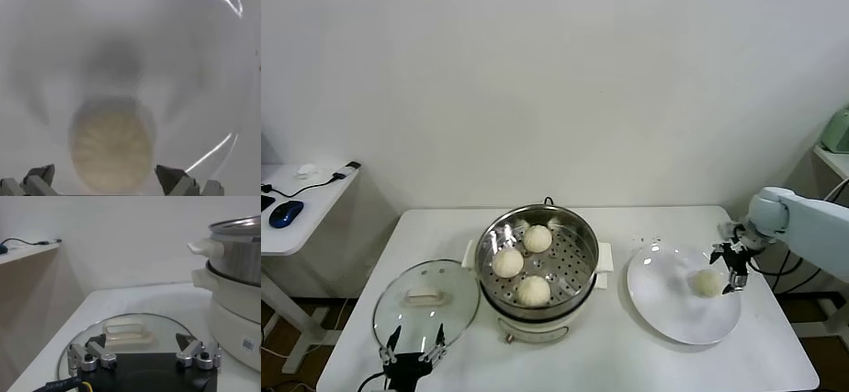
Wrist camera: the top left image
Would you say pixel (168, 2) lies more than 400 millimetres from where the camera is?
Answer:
no
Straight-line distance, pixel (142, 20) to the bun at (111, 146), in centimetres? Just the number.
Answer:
13.5
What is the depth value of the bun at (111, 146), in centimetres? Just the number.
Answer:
27.8
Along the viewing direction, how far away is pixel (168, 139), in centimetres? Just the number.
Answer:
29.3
